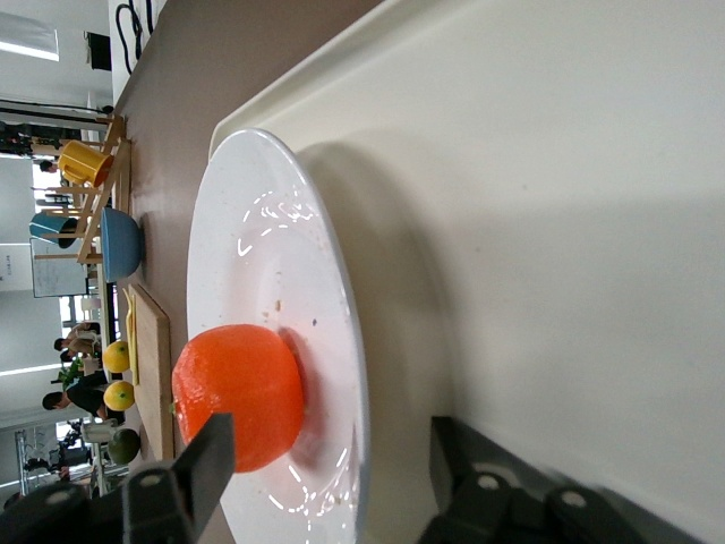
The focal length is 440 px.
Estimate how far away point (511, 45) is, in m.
0.119
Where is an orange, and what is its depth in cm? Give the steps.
Location: (238, 368)
Opposite edges: (227, 325), (250, 470)
Span in pixels = √((250 − 227)² + (470 − 325)²) = 147 px
Physical span ≈ 6.9 cm
Depth = focal length × physical span ÷ span in pixels = 440 × 6.9 ÷ 147 = 20.7 cm
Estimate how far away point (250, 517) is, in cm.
24.2
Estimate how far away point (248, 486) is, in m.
0.254
